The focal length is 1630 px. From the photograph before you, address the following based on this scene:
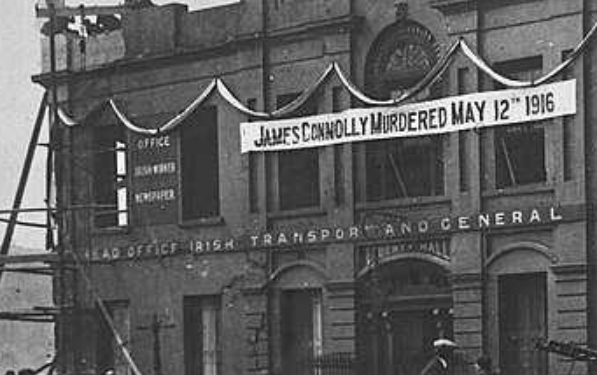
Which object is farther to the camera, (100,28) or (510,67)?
(100,28)

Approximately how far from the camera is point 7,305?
40297mm

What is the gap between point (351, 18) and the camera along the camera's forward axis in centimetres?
3038

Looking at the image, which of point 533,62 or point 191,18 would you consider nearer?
point 533,62

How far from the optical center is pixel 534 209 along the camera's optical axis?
27756mm

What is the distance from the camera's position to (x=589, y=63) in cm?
2711

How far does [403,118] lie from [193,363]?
7.80m

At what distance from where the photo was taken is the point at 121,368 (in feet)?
113

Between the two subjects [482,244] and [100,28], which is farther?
[100,28]

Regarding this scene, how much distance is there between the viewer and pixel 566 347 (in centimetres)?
2244

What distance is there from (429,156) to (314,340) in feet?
14.3

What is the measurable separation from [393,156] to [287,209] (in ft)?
8.53

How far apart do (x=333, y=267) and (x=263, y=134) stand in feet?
9.23

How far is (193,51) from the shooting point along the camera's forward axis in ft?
108

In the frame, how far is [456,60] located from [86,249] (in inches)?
400

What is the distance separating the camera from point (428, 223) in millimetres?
29192

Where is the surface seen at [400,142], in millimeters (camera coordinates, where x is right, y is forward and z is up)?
(1877, 30153, 826)

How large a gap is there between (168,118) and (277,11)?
11.2ft

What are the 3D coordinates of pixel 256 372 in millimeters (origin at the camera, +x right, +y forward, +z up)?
(-802, 31614, -3552)

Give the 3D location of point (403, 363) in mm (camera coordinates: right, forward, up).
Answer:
(1930, 29992, -3234)

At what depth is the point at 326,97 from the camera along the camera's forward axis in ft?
101
